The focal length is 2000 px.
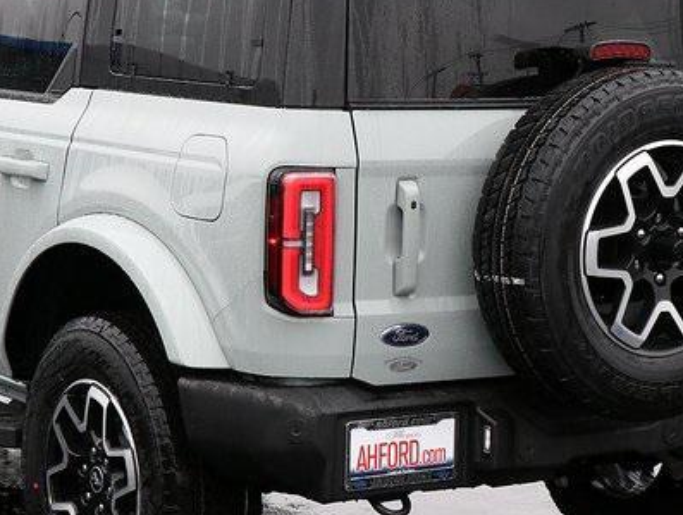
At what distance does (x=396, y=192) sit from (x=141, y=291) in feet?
2.14

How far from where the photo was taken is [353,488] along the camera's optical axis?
4.52 m

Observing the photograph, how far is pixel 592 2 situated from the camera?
4909 mm

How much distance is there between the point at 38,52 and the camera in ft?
17.8

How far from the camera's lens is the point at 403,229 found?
4557 mm

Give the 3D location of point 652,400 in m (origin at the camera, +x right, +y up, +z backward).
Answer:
(0.71, -0.33, -4.58)

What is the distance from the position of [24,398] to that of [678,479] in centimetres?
184

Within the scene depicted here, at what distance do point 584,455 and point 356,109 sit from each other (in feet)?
3.31

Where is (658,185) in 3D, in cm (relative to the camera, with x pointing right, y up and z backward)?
(72, 16, -454)

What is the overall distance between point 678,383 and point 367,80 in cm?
100

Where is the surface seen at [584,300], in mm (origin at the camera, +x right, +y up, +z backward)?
(540, -96, -4446)

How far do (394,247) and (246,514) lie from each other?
880 millimetres

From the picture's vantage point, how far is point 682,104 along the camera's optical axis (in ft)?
14.8

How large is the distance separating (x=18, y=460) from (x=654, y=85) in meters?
3.14

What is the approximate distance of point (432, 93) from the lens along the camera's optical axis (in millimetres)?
4665

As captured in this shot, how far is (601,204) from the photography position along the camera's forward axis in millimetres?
4508

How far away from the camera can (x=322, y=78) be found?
4.54m

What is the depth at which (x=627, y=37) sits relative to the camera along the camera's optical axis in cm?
498
